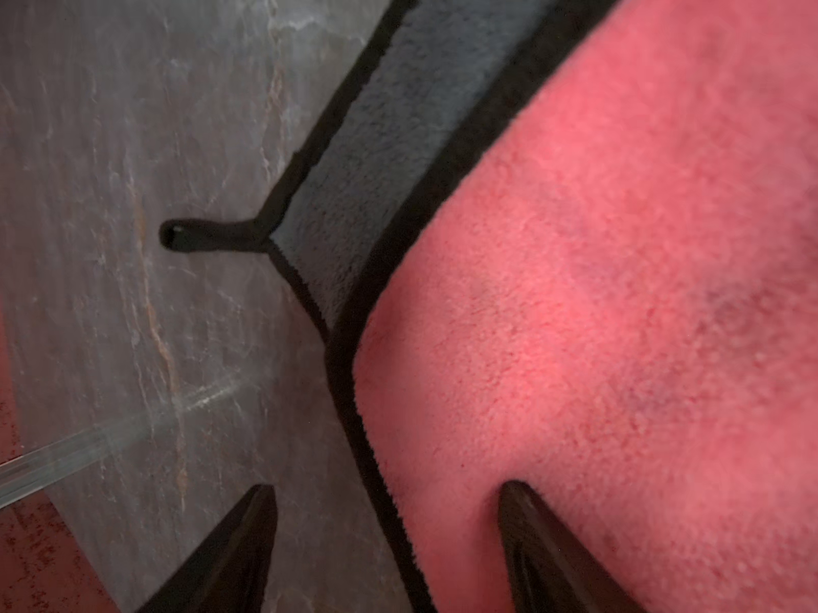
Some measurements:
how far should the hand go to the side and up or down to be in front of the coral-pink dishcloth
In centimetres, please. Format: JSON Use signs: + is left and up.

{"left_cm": -5.0, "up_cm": 4.8}

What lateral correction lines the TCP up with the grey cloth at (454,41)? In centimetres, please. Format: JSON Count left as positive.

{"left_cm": -1.6}

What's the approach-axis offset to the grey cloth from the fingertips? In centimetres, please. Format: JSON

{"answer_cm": 3.8}

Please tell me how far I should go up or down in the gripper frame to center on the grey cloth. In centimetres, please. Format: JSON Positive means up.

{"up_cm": 10.4}

